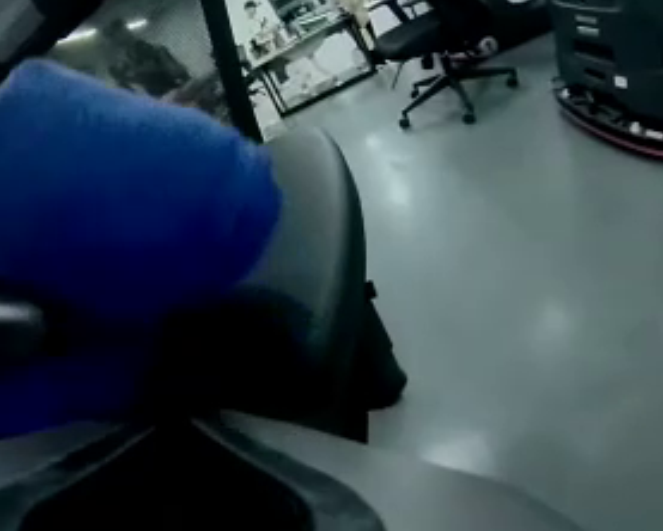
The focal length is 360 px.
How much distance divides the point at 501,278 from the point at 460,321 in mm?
182

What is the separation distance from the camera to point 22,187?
6.0 centimetres

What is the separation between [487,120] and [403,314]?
1128 mm

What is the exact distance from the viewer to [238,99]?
0.414m

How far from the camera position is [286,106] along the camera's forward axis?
10.767 ft

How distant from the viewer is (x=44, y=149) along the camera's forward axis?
5.9 cm

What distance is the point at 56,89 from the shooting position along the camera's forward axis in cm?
5.9

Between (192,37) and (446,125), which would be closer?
(192,37)

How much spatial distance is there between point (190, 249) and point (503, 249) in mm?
1231

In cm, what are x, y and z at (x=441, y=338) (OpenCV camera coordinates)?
(30.2, 19.6, 104.0)

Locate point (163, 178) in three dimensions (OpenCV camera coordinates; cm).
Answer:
(-3.5, -1.9, 7.0)

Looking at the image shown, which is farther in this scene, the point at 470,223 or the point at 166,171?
the point at 470,223

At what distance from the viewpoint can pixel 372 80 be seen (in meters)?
2.942

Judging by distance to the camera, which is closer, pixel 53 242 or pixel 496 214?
pixel 53 242

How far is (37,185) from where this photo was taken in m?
0.061

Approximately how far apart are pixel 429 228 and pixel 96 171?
4.534 feet

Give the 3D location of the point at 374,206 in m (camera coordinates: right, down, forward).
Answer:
(0.190, -0.249, 1.621)

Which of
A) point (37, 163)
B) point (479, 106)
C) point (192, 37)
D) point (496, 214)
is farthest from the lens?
point (479, 106)

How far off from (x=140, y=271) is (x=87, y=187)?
0.078 feet

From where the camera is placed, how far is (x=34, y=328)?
78mm

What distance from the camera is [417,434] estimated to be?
87.1 cm

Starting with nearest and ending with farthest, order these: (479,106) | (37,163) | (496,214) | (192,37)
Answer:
1. (37,163)
2. (192,37)
3. (496,214)
4. (479,106)

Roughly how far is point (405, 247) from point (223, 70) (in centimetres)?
105.7
